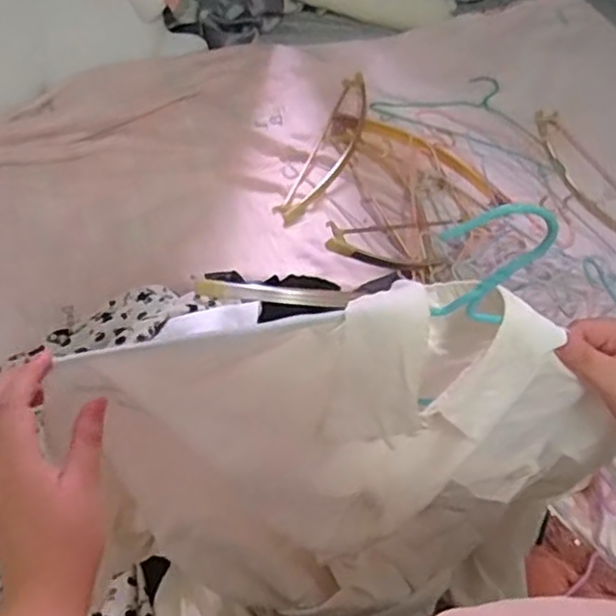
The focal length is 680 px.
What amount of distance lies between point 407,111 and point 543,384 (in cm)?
90.0

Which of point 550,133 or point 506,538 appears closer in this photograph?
point 506,538

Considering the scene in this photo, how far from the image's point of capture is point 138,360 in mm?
395

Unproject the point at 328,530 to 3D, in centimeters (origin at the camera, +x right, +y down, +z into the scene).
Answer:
(1.7, 18.4, 56.8)

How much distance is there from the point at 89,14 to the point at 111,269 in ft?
1.454

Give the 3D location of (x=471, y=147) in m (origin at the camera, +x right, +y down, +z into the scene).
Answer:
(0.289, -0.284, 1.189)

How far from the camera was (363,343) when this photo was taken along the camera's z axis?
0.395 metres

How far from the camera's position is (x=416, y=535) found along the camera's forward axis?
0.676 meters

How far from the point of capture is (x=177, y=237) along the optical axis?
1.101 meters

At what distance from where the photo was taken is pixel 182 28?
1.315m

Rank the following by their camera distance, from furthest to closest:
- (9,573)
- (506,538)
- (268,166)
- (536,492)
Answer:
(268,166) → (506,538) → (536,492) → (9,573)

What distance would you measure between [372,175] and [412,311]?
82.2 centimetres

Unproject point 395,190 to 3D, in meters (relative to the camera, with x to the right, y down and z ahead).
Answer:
(0.150, -0.203, 1.157)

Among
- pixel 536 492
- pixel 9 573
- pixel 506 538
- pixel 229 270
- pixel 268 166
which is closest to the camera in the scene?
pixel 9 573

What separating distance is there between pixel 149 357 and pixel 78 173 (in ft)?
2.735

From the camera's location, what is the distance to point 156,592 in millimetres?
725

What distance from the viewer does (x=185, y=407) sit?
1.411 feet

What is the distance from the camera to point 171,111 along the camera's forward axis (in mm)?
1210

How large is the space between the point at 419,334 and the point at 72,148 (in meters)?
0.935

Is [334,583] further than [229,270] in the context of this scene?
No

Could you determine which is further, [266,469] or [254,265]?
[254,265]

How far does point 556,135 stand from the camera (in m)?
1.225

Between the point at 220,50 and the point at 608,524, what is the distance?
103.9cm
